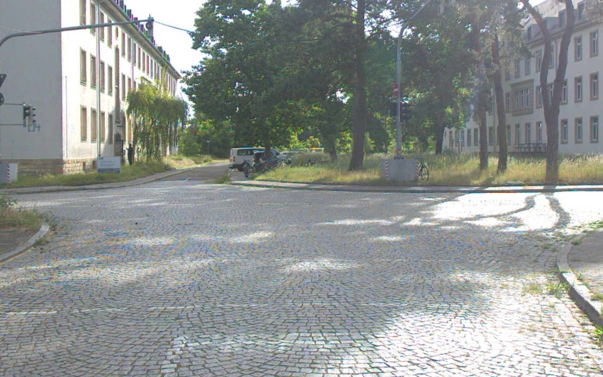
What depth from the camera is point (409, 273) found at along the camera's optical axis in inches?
353

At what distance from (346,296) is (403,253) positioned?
344 cm

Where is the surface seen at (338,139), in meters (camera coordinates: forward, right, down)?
(71.29, 3.66, -4.64)

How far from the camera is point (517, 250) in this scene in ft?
37.2

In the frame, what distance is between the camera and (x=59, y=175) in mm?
40818

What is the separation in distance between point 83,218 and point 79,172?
91.7 ft

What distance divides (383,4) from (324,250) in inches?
1183

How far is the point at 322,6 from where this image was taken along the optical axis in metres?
34.4

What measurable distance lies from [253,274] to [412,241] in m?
4.22

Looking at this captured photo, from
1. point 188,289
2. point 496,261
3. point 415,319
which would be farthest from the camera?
point 496,261

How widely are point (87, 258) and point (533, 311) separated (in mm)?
6585

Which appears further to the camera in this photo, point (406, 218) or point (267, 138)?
point (267, 138)

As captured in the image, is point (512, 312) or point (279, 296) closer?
point (512, 312)

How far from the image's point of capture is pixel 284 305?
7254 mm

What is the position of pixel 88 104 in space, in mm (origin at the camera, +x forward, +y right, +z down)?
(47354, -14005, -5237)

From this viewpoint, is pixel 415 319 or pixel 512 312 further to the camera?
pixel 512 312

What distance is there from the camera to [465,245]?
1170 centimetres

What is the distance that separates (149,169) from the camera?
50122 mm

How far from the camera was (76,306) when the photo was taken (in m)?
7.37

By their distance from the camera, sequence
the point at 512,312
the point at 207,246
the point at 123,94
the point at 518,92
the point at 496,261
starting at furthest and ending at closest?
1. the point at 518,92
2. the point at 123,94
3. the point at 207,246
4. the point at 496,261
5. the point at 512,312

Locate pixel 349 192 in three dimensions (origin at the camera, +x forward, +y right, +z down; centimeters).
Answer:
(2589, 173, 14)

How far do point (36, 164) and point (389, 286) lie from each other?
3667 cm

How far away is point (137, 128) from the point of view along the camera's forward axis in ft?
198
